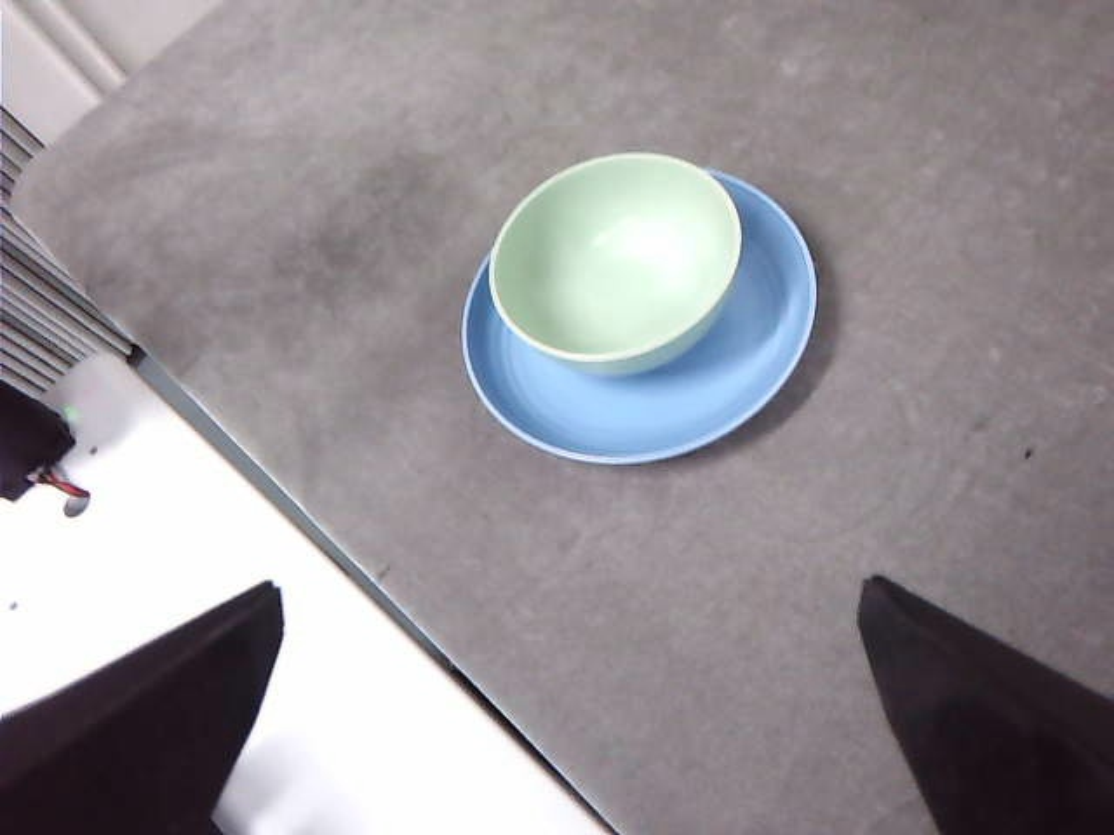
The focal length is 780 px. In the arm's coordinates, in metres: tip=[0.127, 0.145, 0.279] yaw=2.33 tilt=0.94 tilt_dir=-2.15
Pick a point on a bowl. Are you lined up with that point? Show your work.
Bowl: pixel (613, 261)
Spot straight below the gripper: (745, 779)
Error right in the picture ≈ -0.045 m
Error up in the picture ≈ 0.280 m
Picture right, in the arm's axes = (cos(yaw), sin(yaw)) = (cos(2.33), sin(2.33)) = (-0.688, 0.725)
Picture up, in the arm's axes = (-sin(yaw), cos(yaw)) = (-0.725, -0.688)
Move = error right × picture right + error up × picture up = -0.045 × (-0.688, 0.725) + 0.280 × (-0.725, -0.688) = (-0.172, -0.225) m
Goal = tip + move = (0.127, 0.145) + (-0.172, -0.225) = (-0.045, -0.080) m
Length of the move = √((-0.172)² + (-0.225)²) = 0.283 m
Lined up (within 0.02 m)? 0.283 ≥ 0.02, so no
